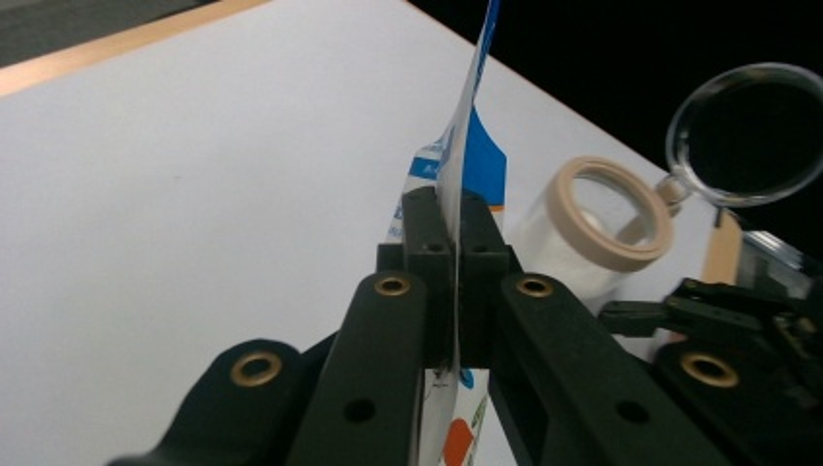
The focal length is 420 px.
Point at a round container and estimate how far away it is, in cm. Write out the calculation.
Position in the image: (592, 233)
Edge pixels: (543, 195), (644, 267)
Size in the image = sqrt((644 - 543)**2 + (267 - 195)**2) = 124 px
True size ~ 7.1 cm
Depth = focal length * true size / size in the image = 420 * 7.1 / 124 = 24.0 cm
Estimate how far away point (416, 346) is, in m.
0.063
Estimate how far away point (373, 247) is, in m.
0.306
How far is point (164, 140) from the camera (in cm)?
30.9
